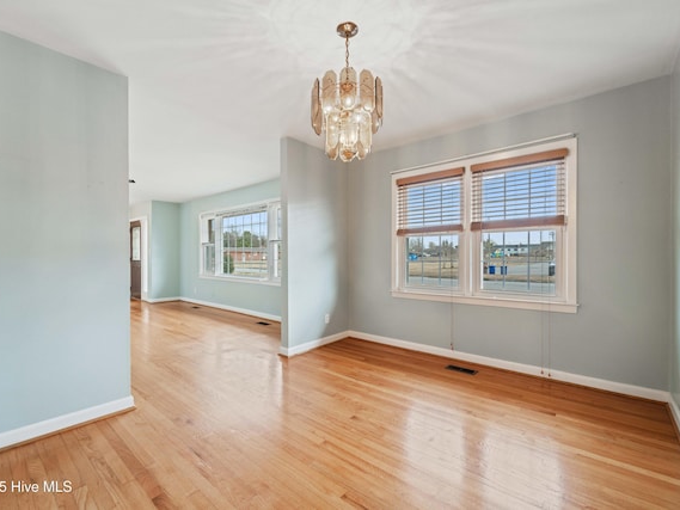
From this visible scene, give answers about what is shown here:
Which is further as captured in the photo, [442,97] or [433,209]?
[433,209]

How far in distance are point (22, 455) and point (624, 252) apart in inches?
172

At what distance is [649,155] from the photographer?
8.07 ft

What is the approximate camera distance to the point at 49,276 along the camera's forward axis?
2.12 meters

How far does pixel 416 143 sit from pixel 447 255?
139 centimetres

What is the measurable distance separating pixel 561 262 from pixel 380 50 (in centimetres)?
238

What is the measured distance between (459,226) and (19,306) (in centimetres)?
365

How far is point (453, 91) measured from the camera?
2.67 m

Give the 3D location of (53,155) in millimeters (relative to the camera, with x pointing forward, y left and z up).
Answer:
(2150, 1897, 657)

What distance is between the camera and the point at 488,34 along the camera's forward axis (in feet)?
6.47

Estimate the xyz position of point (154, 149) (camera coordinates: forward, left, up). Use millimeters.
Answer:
(4121, 2360, 1343)

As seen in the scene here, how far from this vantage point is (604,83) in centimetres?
252

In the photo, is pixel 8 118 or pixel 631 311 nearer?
pixel 8 118

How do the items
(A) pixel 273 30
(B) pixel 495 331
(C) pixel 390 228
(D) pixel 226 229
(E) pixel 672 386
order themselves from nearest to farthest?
(A) pixel 273 30 < (E) pixel 672 386 < (B) pixel 495 331 < (C) pixel 390 228 < (D) pixel 226 229

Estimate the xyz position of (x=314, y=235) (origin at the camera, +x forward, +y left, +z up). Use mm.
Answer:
(3996, 309, 239)

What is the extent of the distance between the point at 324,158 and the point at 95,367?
10.4 feet

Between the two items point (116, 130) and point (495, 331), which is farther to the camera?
point (495, 331)

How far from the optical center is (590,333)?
2.71 m

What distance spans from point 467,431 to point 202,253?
675 cm

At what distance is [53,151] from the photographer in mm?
2150

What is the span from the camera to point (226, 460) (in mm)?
1839

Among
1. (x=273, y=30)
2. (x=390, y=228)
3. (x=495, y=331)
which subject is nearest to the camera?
(x=273, y=30)

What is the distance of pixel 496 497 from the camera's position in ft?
5.04
